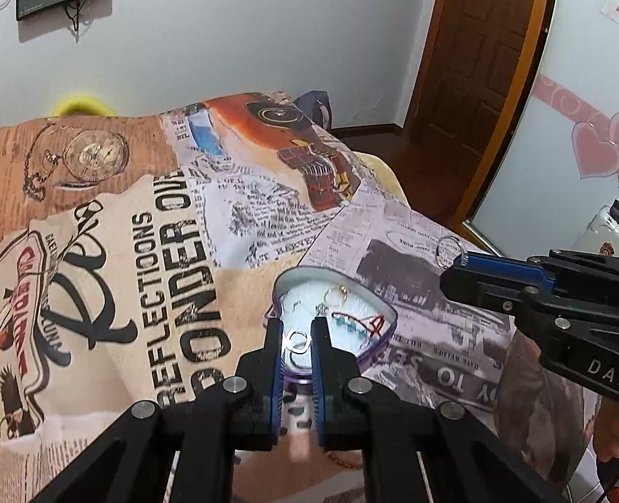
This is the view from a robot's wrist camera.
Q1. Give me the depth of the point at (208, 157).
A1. 20.6 inches

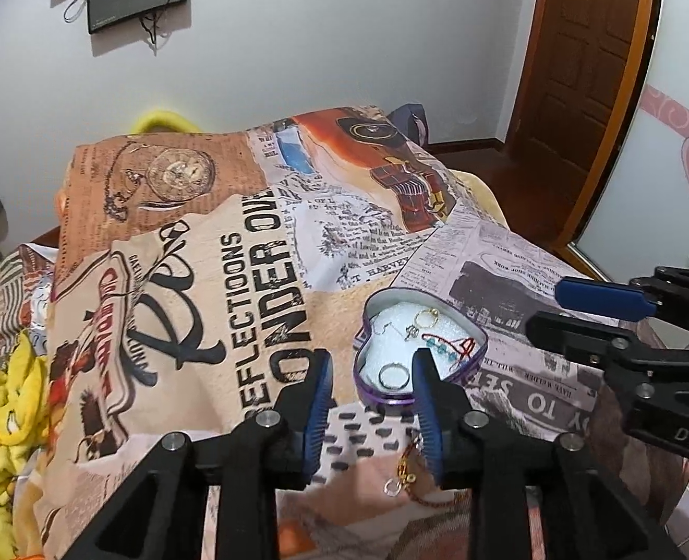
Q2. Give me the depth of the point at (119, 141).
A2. 18.6 inches

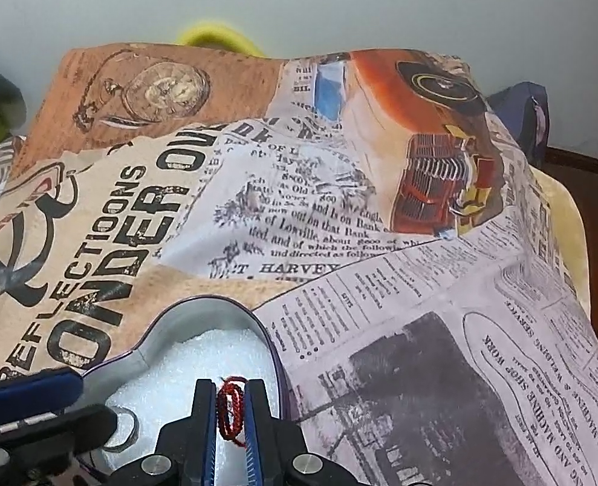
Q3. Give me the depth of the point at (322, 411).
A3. 6.1 inches

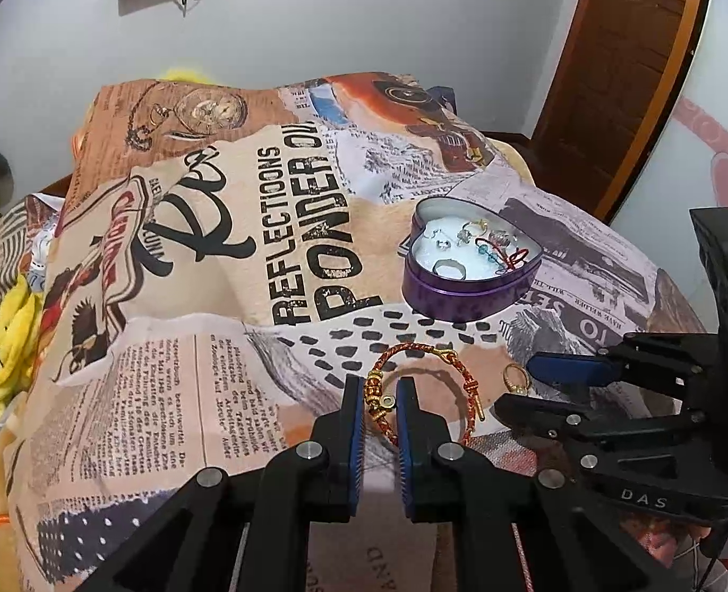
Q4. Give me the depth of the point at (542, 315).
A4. 8.0 inches

